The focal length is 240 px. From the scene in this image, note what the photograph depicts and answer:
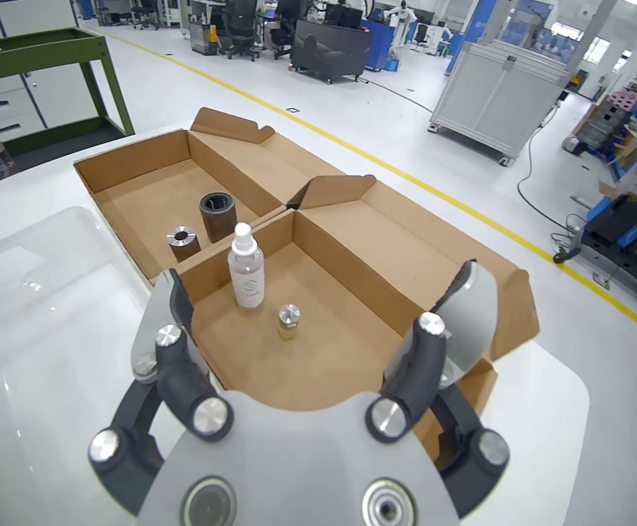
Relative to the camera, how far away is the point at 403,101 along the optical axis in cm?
341.2

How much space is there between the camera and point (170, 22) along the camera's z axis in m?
4.453

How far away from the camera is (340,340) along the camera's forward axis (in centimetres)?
31.9

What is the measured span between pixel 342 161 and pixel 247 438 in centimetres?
200.5

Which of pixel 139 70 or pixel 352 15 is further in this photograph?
pixel 352 15

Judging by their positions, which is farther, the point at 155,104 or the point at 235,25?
the point at 235,25

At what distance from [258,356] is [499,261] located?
0.450 meters

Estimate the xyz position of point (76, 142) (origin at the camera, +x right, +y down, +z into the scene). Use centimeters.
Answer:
(-89.4, -43.1, 86.1)

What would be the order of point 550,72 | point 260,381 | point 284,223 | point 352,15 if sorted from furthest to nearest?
point 352,15
point 550,72
point 284,223
point 260,381

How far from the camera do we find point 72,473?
203 millimetres

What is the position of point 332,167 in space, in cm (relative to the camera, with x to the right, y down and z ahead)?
(5.6, -21.3, 58.5)

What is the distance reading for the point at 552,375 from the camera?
319mm

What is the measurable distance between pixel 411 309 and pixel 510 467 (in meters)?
0.216

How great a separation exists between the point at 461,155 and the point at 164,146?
275.8 cm

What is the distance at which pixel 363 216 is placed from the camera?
0.452 m

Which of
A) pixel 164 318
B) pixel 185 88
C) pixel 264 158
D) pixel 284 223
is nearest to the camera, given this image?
pixel 164 318

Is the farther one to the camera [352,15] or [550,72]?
[352,15]

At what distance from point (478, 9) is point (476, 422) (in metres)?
7.851

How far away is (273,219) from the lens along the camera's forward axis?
0.353m

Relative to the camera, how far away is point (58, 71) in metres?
1.407

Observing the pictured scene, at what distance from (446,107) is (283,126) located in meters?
1.848

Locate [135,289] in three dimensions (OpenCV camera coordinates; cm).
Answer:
(-24.5, 5.0, 33.0)

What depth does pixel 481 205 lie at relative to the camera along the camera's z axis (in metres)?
1.779
